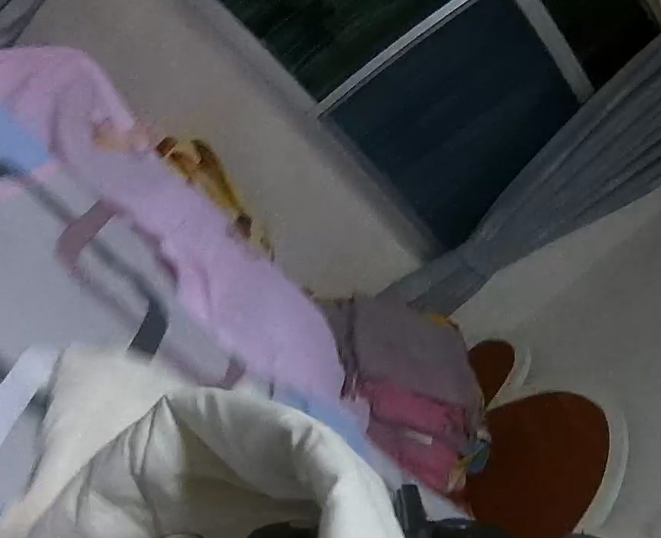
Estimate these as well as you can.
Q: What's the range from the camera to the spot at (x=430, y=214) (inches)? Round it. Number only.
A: 84
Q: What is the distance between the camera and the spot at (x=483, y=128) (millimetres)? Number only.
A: 2025
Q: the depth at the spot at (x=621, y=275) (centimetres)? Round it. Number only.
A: 206
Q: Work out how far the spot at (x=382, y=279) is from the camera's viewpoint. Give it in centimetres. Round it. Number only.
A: 218
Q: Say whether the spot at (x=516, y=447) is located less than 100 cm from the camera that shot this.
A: no
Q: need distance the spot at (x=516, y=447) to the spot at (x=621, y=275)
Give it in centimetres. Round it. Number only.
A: 86
